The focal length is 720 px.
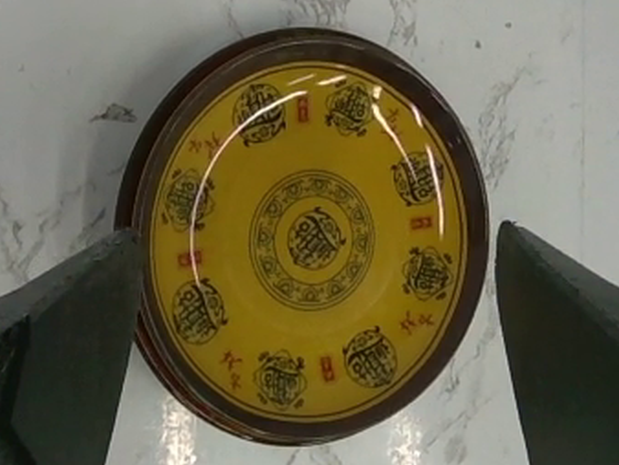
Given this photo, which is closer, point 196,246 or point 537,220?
point 196,246

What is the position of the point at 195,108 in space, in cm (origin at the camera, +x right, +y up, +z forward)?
(-4.0, 4.3, 24.8)

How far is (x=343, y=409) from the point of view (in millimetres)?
287

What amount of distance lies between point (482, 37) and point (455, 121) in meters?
0.061

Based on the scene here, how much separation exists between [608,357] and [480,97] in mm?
261

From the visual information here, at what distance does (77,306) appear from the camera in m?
0.113

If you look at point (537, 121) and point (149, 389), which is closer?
point (149, 389)

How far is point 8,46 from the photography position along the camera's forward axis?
0.240 meters

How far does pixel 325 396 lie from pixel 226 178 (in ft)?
0.305

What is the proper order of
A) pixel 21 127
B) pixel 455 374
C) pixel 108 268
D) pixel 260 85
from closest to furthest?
pixel 108 268
pixel 21 127
pixel 260 85
pixel 455 374

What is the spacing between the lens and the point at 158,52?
264 mm

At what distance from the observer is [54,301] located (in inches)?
4.11

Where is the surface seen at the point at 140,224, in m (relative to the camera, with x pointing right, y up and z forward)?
(-0.056, 0.003, 0.241)

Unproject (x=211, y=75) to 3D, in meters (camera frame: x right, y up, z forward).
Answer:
(-0.034, 0.055, 0.248)

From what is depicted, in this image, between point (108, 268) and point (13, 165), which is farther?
point (13, 165)

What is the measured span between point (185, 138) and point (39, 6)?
6.8cm

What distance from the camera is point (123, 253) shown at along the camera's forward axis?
13.7cm

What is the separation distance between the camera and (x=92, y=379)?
121 mm

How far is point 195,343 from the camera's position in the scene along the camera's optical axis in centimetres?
26.0

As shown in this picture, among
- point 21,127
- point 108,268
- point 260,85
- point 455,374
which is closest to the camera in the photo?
point 108,268

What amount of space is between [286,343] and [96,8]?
0.471 ft

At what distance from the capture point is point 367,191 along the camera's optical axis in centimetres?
29.5

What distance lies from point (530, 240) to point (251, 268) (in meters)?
0.155
